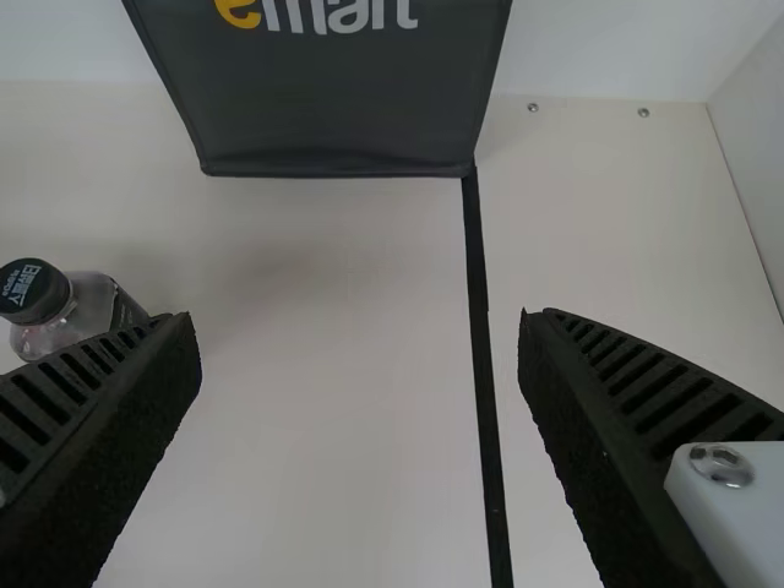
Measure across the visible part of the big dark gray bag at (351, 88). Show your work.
Actual size ≈ 28.5 cm
Edge pixels: (168, 88), (489, 88)
Apparent size = 489 - 168 = 321 px
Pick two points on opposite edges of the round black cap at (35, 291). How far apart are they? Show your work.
Actual size ≈ 4.0 cm
Edge pixels: (35, 259), (35, 324)
Apparent size = 324 - 259 = 65 px
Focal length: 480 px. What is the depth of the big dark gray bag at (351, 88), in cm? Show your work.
Depth = focal length * actual size / apparent size = 480 * 28.5 / 321 = 42.6 cm
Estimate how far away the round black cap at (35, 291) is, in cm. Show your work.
Depth = focal length * actual size / apparent size = 480 * 4.0 / 65 = 29.5 cm
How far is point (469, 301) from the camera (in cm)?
47.6
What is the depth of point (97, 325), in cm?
32.3
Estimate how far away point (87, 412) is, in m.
0.078
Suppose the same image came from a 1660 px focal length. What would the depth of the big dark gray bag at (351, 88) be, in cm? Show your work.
Depth = focal length * actual size / apparent size = 1660 * 28.5 / 321 = 147.4 cm
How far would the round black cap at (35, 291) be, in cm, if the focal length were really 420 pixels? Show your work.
Depth = focal length * actual size / apparent size = 420 * 4.0 / 65 = 25.8 cm
